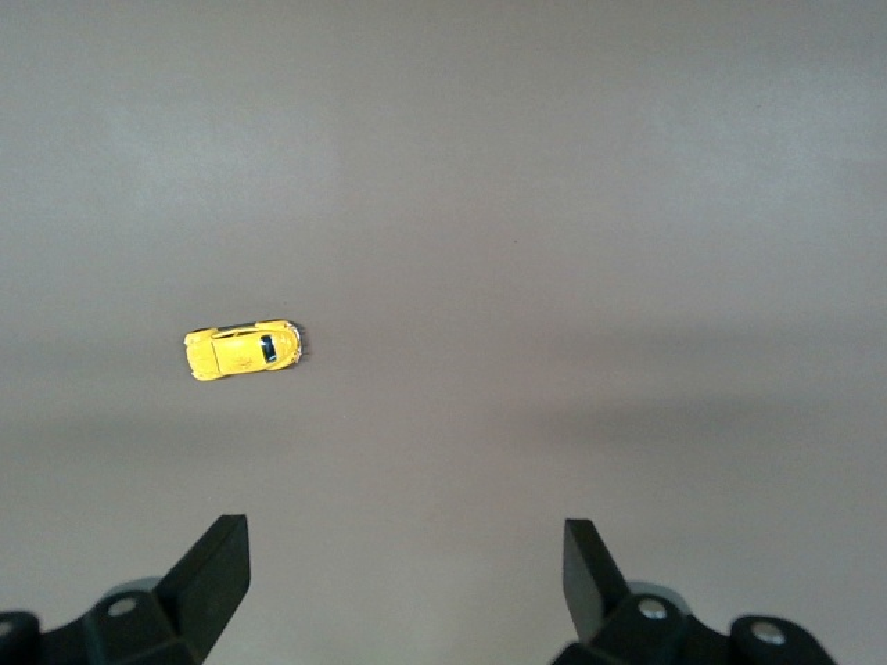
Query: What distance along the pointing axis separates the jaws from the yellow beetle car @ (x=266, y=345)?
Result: ~33.3 cm.
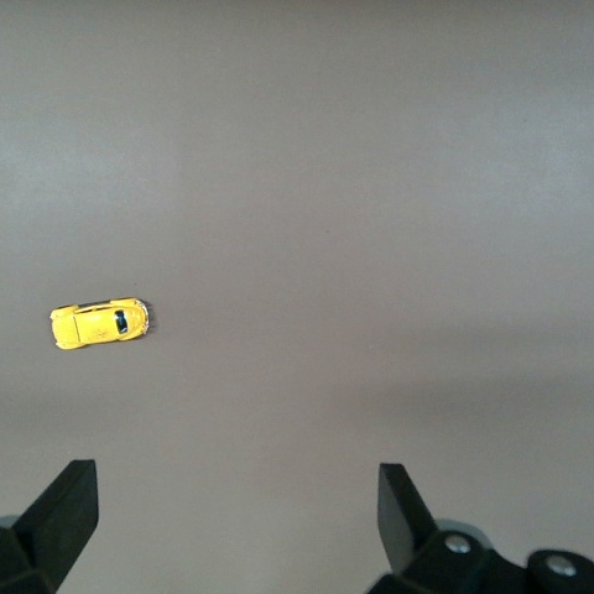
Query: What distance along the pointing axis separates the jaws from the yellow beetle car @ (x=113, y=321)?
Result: ~36.3 cm.
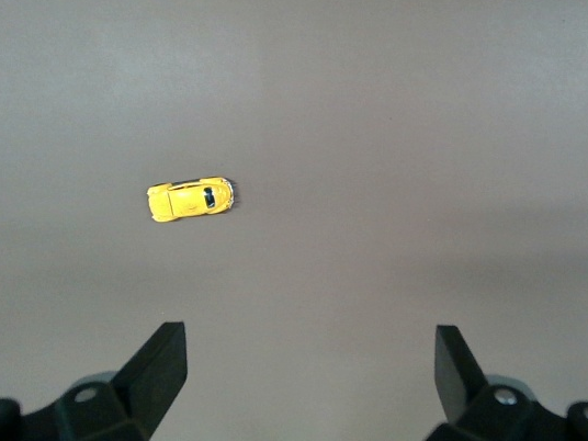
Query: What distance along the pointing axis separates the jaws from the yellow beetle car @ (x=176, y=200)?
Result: ~37.0 cm.
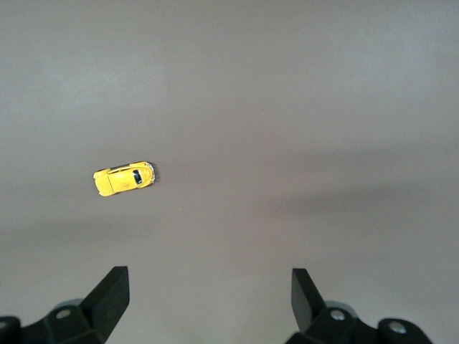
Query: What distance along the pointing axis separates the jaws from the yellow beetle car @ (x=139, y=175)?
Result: ~32.9 cm.
